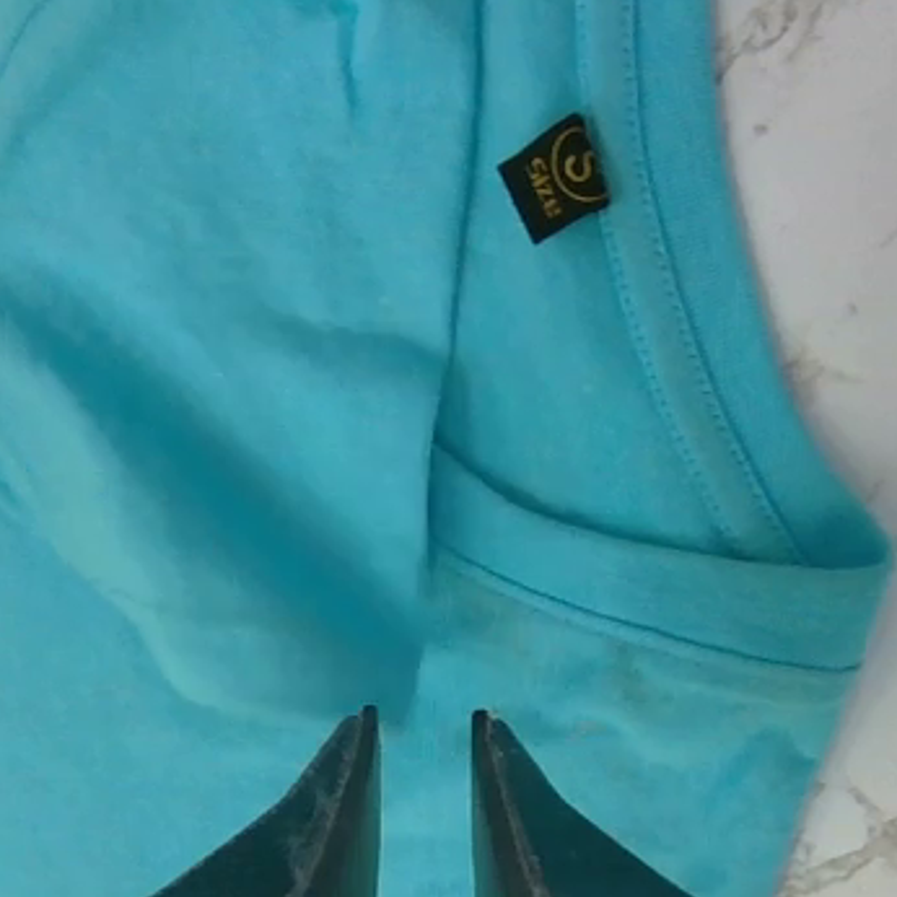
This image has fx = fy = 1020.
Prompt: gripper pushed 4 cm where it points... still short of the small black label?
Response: Yes.

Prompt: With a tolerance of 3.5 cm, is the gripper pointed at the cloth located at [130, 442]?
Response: No.

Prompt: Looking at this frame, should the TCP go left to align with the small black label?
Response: No.

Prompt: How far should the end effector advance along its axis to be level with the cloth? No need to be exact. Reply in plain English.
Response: Roughly 9 cm ahead of the tips.

